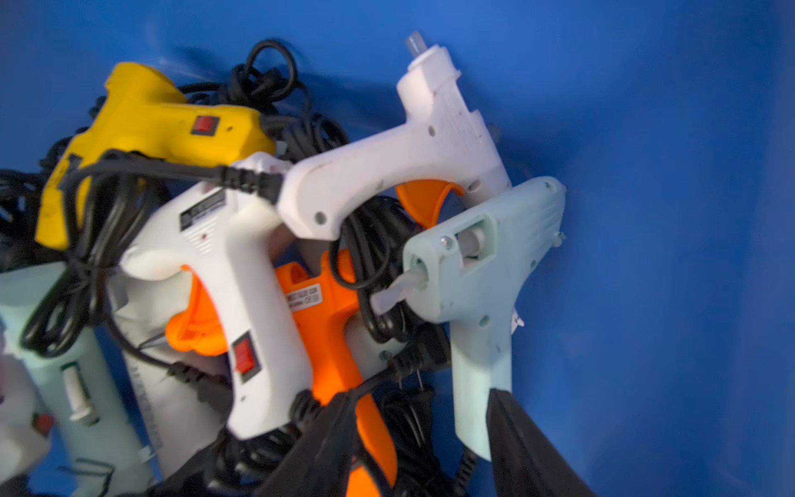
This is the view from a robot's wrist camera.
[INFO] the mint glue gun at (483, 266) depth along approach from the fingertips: 3.0 cm.
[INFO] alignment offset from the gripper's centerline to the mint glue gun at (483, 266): 2.2 cm to the right, 3.5 cm up.
